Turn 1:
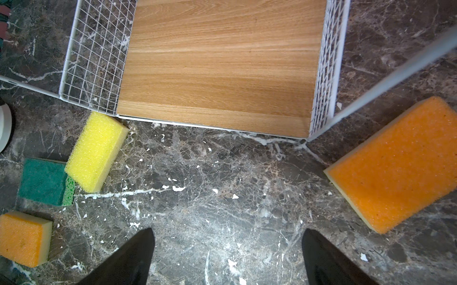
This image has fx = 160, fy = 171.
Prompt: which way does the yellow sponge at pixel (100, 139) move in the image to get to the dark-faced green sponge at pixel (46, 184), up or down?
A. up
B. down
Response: B. down

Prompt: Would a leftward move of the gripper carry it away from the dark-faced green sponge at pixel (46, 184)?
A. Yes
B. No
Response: B. No

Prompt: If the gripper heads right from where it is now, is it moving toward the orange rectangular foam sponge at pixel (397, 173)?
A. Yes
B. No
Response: A. Yes

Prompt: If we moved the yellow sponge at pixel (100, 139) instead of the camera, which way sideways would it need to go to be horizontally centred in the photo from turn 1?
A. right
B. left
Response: A. right

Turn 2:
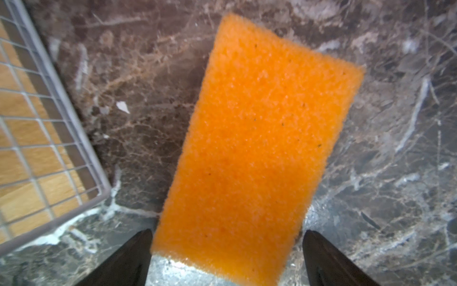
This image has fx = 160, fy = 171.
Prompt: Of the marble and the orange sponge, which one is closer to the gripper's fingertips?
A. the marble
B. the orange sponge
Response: B. the orange sponge

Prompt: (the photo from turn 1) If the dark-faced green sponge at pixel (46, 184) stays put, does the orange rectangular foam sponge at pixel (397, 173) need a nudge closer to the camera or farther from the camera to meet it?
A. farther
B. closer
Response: A. farther

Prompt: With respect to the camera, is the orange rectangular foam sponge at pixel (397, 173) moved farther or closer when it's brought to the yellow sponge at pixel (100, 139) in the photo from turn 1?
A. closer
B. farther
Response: B. farther

